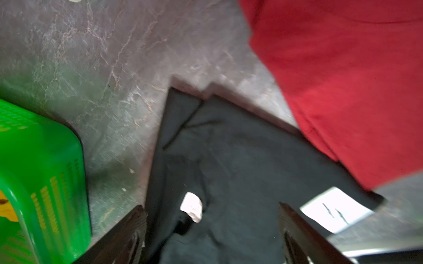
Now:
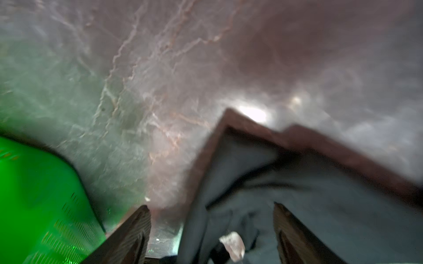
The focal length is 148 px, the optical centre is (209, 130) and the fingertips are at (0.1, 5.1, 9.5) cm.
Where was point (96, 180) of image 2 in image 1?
[95, 154]
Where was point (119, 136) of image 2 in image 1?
[116, 106]
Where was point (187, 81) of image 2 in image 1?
[154, 63]
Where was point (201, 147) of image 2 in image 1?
[164, 109]
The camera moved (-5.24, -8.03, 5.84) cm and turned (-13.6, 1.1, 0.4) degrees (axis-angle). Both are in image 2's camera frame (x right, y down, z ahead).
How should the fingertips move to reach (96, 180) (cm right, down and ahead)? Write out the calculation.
In image 1: (95, 154)
Lens distortion: small
Corrected for the turn = (95, 154) rotated by (13.6, -1.1, -0.4) degrees = (92, 120)
Parallax in y = 120 - 180 = -60 px
Pixels from centre = 120 - 130 = -10 px
Depth = (focal length * move down - pixels from centre * move ahead) / parallax = (148 * (-8.03) - (-10) * 5.84) / (-60) = (-1188.44 - (-58.4)) / (-60) = -1130.04 / (-60) = 18.8 cm
Right of the camera: about -14.3 cm
Down from the camera: about 5.9 cm
From the fingertips = (right, down, depth) - fingertips = (-14.3, 5.9, 18.8) - (0.1, 5.1, 9.5) = (-14.4, 0.8, 9.3) cm
Is that point where the fingertips would close? no
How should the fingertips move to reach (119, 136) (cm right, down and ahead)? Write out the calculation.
In image 1: (116, 106)
Lens distortion: small
Corrected for the turn = (116, 106) rotated by (13.6, -1.1, -0.4) degrees = (105, 68)
Parallax in y = 68 - 136 = -68 px
Pixels from centre = 68 - 130 = -62 px
Depth = (focal length * move down - pixels from centre * move ahead) / parallax = (148 * (-8.03) - (-62) * 5.84) / (-68) = (-1188.44 - (-362.08)) / (-68) = -826.36 / (-68) = 12.2 cm
Right of the camera = (x - centre x) * depth / focal length = (119 - 209) * 12.2 / 148 = -7.4 cm
Down from the camera = (y - centre y) * depth / focal length = (136 - 130) * 12.2 / 148 = 0.5 cm
From the fingertips = (right, down, depth) - fingertips = (-7.4, 0.5, 12.2) - (0.1, 5.1, 9.5) = (-7.5, -4.6, 2.7) cm
Is that point where the fingertips would close? no
